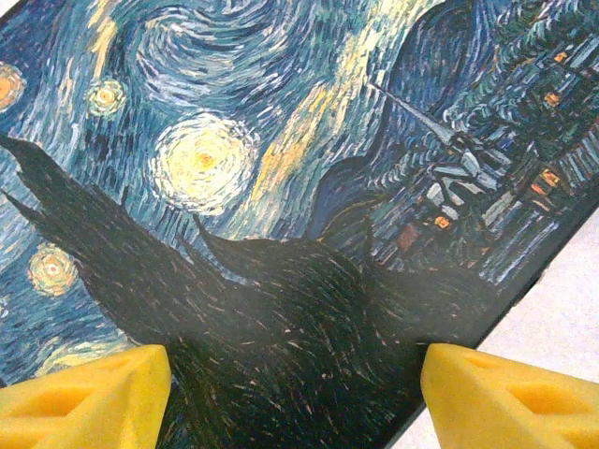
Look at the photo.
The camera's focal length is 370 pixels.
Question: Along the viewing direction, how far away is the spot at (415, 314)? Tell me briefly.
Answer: The camera depth at the spot at (415, 314) is 9.3 centimeters.

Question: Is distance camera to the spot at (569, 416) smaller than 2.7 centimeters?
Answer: no

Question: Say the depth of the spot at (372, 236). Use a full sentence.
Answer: Relative to the camera, the spot at (372, 236) sits at a depth of 9.9 centimeters.

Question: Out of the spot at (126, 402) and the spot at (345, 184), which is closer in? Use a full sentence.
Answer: Comparing how far the spot at (126, 402) and the spot at (345, 184) are from the camera, the nearer is the spot at (126, 402).

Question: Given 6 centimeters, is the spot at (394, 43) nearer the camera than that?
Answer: no

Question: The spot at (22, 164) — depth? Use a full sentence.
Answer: Looking through the camera, the spot at (22, 164) is about 11.0 centimeters away.

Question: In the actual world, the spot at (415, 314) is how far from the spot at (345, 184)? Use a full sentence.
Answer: The spot at (415, 314) and the spot at (345, 184) are 3.9 centimeters apart.

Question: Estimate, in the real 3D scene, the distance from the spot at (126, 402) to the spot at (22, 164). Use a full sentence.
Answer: Taking depth into account, the spot at (126, 402) and the spot at (22, 164) are 8.3 centimeters apart.

